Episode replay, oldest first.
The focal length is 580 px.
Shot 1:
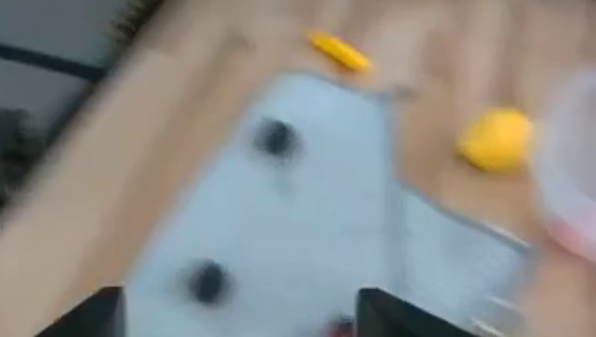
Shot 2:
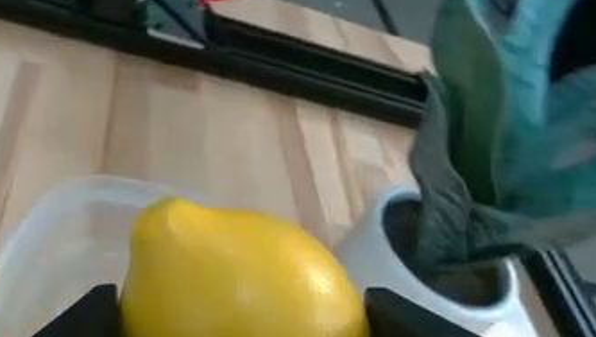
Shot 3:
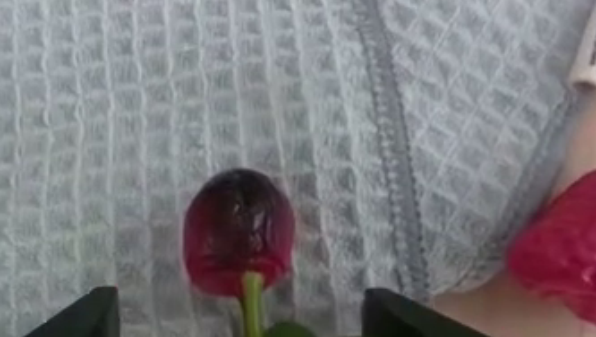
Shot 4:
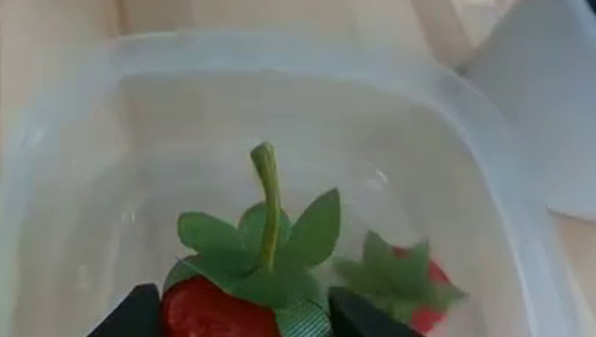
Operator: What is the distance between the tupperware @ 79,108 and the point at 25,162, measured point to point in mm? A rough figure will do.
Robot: 29 mm.
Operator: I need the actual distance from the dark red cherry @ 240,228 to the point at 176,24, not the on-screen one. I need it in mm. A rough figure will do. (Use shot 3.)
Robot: 56 mm.
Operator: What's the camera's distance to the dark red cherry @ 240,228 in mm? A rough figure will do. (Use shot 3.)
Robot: 101 mm.
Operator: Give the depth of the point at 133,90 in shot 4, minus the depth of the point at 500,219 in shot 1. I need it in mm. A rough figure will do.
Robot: -208 mm.
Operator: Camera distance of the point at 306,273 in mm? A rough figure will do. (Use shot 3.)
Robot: 116 mm.
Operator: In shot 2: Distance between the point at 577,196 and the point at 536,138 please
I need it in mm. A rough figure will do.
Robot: 38 mm.
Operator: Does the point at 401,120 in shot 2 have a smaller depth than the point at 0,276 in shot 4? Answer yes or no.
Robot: No.
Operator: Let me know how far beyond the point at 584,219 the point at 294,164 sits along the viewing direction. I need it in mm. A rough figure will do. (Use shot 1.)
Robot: 59 mm.
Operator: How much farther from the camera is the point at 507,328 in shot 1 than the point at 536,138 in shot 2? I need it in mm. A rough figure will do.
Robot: 62 mm.
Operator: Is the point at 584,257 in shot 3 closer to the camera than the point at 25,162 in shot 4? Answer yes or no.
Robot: Yes.
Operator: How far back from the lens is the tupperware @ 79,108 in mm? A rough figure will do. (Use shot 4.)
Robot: 186 mm.
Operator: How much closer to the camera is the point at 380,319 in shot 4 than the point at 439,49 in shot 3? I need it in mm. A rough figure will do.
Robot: 46 mm.
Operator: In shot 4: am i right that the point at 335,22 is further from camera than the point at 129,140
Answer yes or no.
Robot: Yes.
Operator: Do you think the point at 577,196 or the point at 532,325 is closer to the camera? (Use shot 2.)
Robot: The point at 577,196.
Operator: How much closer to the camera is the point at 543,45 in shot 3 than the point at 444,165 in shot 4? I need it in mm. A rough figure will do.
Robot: 84 mm.
